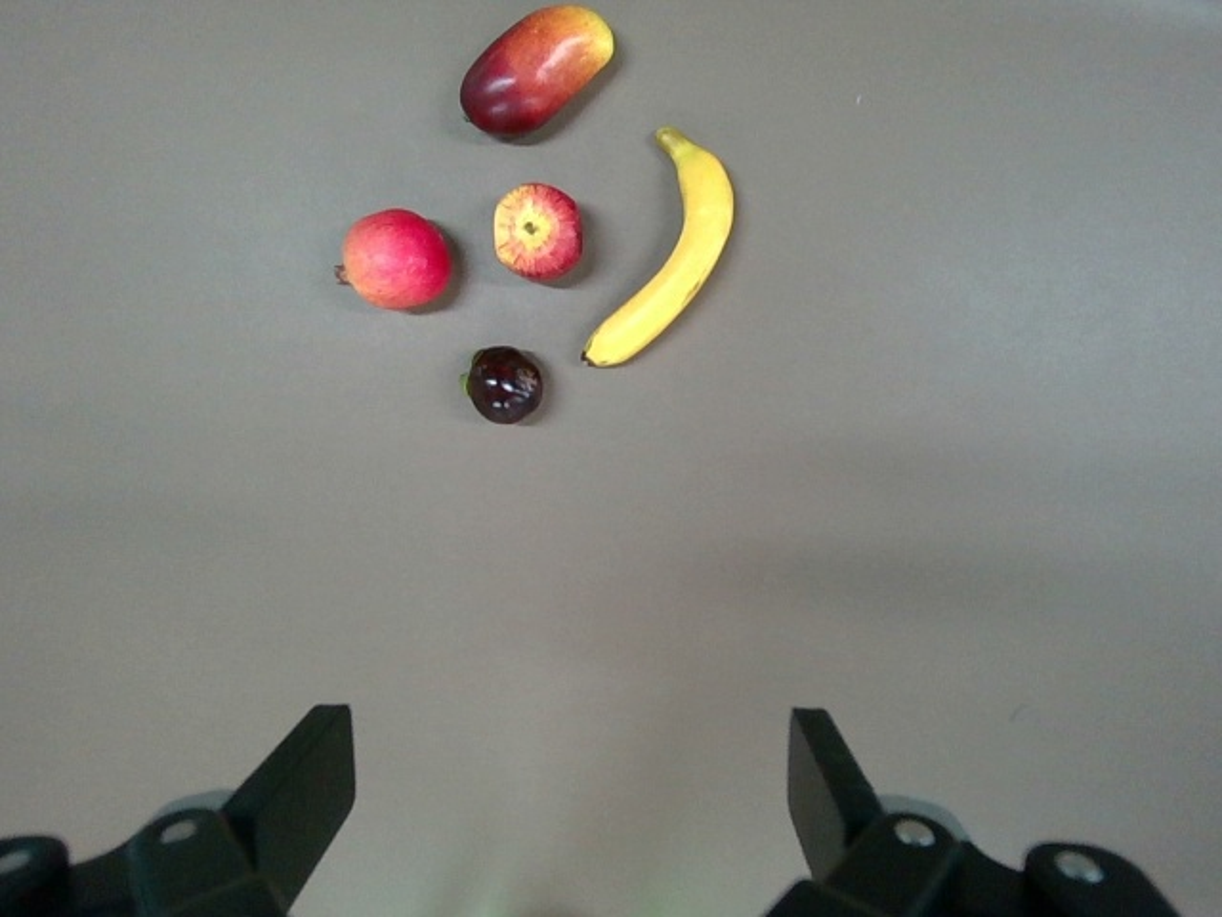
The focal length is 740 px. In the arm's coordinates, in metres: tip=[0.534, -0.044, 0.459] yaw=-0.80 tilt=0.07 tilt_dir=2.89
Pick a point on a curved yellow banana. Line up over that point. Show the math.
Curved yellow banana: at (631, 329)
Going straight down, the gripper lands at: (637, 472)
Gap right in the picture ≈ -0.002 m
Gap up in the picture ≈ 0.117 m
Picture right, in the arm's axes = (cos(yaw), sin(yaw)) = (cos(-0.80), sin(-0.80)) = (0.697, -0.717)
Picture up, in the arm's axes = (-sin(yaw), cos(yaw)) = (0.717, 0.697)
Move = gap right × picture right + gap up × picture up = -0.002 × (0.697, -0.717) + 0.117 × (0.717, 0.697) = (0.082, 0.083) m
Target = tip + move = (0.534, -0.044) + (0.082, 0.083) = (0.616, 0.039) m
Distance to move = √(0.082² + 0.083²) = 0.117 m
Lined up to begin with (within 0.02 m)? 0.117 ≥ 0.02, so no
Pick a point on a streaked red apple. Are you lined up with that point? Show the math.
Streaked red apple: at (537, 220)
Going straight down, the gripper lands at: (637, 472)
Gap right in the picture ≈ -0.068 m
Gap up in the picture ≈ 0.194 m
Picture right, in the arm's axes = (cos(yaw), sin(yaw)) = (cos(-0.80), sin(-0.80)) = (0.697, -0.717)
Picture up, in the arm's axes = (-sin(yaw), cos(yaw)) = (0.717, 0.697)
Move = gap right × picture right + gap up × picture up = -0.068 × (0.697, -0.717) + 0.194 × (0.717, 0.697) = (0.092, 0.184) m
Target = tip + move = (0.534, -0.044) + (0.092, 0.184) = (0.626, 0.140) m
Distance to move = √(0.092² + 0.184²) = 0.206 m
Lined up (within 0.02 m)? 0.206 ≥ 0.02, so no
